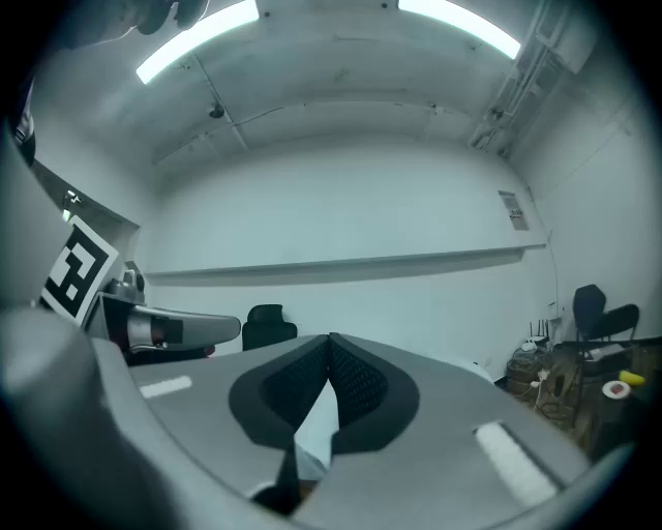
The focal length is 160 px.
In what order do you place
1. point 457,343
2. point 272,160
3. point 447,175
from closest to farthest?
point 457,343 → point 447,175 → point 272,160

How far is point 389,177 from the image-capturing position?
1.392 meters

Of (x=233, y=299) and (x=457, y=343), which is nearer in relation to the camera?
(x=457, y=343)

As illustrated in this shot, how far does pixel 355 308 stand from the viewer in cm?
125.0

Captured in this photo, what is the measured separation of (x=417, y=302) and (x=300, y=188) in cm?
150.2

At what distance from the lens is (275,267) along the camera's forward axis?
1.343m

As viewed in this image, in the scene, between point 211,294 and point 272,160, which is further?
point 272,160

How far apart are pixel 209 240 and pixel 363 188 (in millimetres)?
1667

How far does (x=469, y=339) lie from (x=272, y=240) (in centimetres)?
197.0

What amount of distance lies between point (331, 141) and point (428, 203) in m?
1.336

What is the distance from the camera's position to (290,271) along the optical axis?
1.396 m

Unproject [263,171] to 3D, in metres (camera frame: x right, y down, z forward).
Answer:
(-0.802, -1.049, 1.583)

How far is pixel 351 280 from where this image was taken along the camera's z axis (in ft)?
4.337

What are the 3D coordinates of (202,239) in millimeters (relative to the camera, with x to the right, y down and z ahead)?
(-1433, -242, 1423)

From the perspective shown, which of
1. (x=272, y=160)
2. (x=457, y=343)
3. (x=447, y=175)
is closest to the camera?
(x=457, y=343)

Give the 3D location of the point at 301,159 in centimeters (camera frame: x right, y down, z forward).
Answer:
(-34.8, -114.9, 156.9)

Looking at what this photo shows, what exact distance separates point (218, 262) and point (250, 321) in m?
0.657

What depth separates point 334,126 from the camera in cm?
154.5

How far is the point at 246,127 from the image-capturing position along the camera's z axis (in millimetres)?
1425

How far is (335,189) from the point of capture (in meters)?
1.401

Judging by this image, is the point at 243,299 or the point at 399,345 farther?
the point at 243,299

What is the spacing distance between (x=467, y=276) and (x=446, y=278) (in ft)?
0.787

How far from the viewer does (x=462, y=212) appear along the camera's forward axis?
122.1 centimetres
